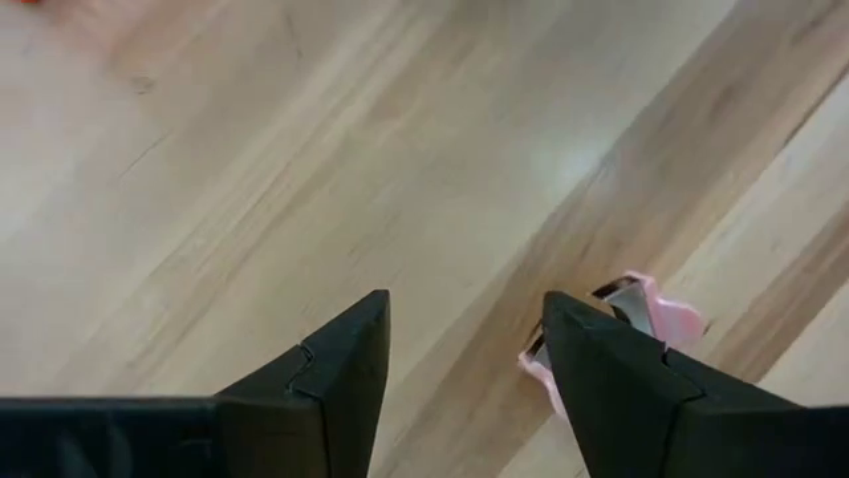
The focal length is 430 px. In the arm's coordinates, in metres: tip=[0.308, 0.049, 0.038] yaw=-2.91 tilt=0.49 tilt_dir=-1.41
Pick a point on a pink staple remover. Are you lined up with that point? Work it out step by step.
Pink staple remover: at (658, 316)
Spot straight below the gripper: (454, 315)
Error right in the image ≈ 0.058 m
Error up in the image ≈ 0.000 m
Image right, in the arm's axes = (cos(yaw), sin(yaw)) = (cos(-2.91), sin(-2.91)) = (-0.973, -0.230)
Image up, in the arm's axes = (-sin(yaw), cos(yaw)) = (0.230, -0.973)
Move = error right · image right + error up · image up = 0.058 · (-0.973, -0.230) + 0.000 · (0.230, -0.973) = (-0.056, -0.013) m
New position = tip + move = (0.308, 0.049) + (-0.056, -0.013) = (0.252, 0.036) m
Length of the move = √((-0.056)² + (-0.013)²) = 0.057 m
Lined up (within 0.02 m)? 0.057 ≥ 0.02, so no
